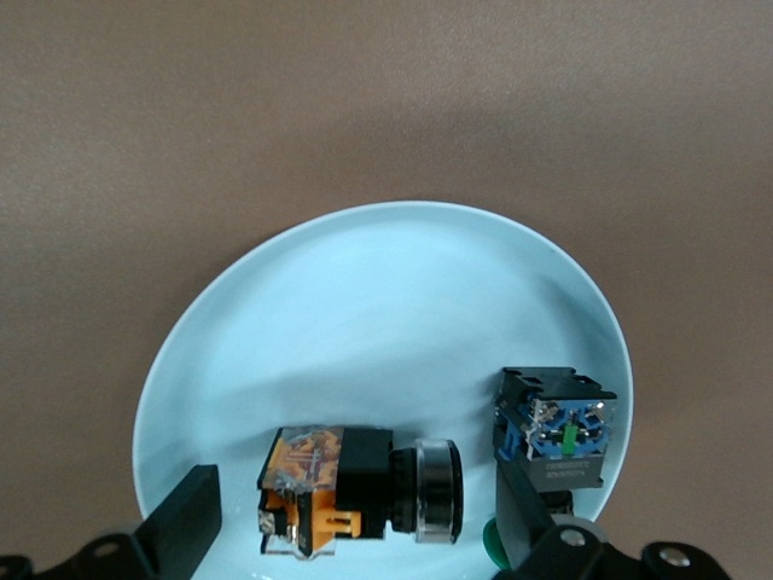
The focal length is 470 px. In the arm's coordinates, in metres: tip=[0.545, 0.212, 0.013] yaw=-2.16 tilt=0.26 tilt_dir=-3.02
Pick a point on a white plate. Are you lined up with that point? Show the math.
White plate: at (379, 314)
Going straight down, the gripper lands at: (360, 472)
Gap right in the image ~ 0.012 m
Gap up in the image ~ 0.050 m
Image right, in the arm's axes = (cos(yaw), sin(yaw)) = (cos(-2.16), sin(-2.16)) = (-0.556, -0.831)
Image up, in the arm's axes = (-sin(yaw), cos(yaw)) = (0.831, -0.556)
Move = gap right * image right + gap up * image up = 0.012 * (-0.556, -0.831) + 0.050 * (0.831, -0.556) = (0.035, -0.038) m
New position = tip + move = (0.545, 0.212) + (0.035, -0.038) = (0.580, 0.174) m
Distance to move = sqrt(0.035**2 + (-0.038)**2) = 0.052 m
Lined up (within 0.02 m)? 0.052 >= 0.02, so no
